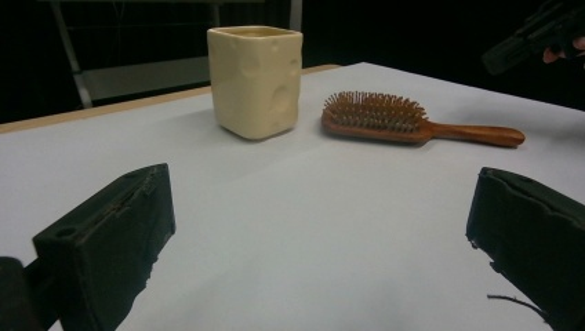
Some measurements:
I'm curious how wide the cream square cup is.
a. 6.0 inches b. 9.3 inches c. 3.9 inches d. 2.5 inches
c.
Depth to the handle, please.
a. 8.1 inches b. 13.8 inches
b.
